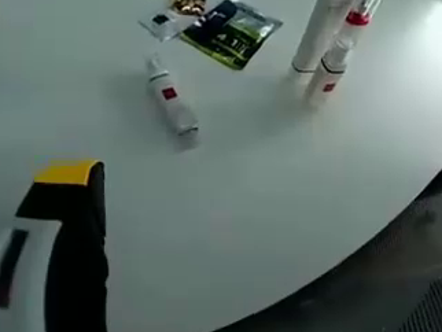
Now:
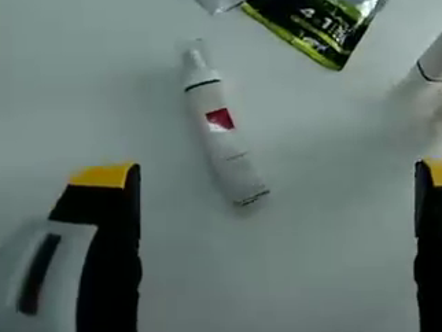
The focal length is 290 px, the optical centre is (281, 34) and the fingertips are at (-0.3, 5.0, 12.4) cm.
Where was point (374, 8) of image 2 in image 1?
[270, 30]
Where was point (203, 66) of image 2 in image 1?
[159, 67]
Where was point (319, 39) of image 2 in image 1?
[229, 52]
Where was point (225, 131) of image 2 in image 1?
[173, 99]
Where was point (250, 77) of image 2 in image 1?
[186, 77]
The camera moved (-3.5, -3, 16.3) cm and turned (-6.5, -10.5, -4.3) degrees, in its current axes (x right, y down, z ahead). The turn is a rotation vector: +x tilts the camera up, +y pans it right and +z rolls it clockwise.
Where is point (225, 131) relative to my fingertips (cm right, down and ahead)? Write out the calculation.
Same point in image 1: (173, 99)
Lens distortion: small
Without the rotation = (173, 99) rotated by (6.5, 10.5, 4.3) degrees = (229, 57)
Disparity in y = 57 - 131 = -74 px
Pixels from centre = 57 - 34 = 23 px
Depth = (focal length * move down - pixels from centre * move ahead) / disparity = (290 * (-3) - 23 * 16.3) / (-74) = (-870 - 374.9) / (-74) = -1244.9 / (-74) = 16.8 cm
Right of the camera: about -3.4 cm
Down from the camera: about 5.9 cm
Offset = (right, down, depth) - fingertips = (-3.4, 5.9, 16.8) - (-0.3, 5.0, 12.4) = (-3.1, 0.9, 4.4) cm
Between the fingers? no
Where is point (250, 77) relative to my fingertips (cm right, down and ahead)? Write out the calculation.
Same point in image 1: (186, 77)
Lens distortion: small
Without the rotation = (186, 77) rotated by (6.5, 10.5, 4.3) degrees = (241, 38)
Disparity in y = 38 - 77 = -39 px
Pixels from centre = 38 - 34 = 4 px
Depth = (focal length * move down - pixels from centre * move ahead) / disparity = (290 * (-3) - 4 * 16.3) / (-39) = (-870 - 65.2) / (-39) = -935.2 / (-39) = 24.0 cm
Right of the camera = (x - centre x) * depth / focal length = (250 - 281) * 24.0 / 290 = -2.6 cm
Down from the camera = (y - centre y) * depth / focal length = (77 - 34) * 24.0 / 290 = 3.6 cm
Offset = (right, down, depth) - fingertips = (-2.6, 3.6, 24.0) - (-0.3, 5.0, 12.4) = (-2.3, -1.4, 11.6) cm
Between the fingers? no
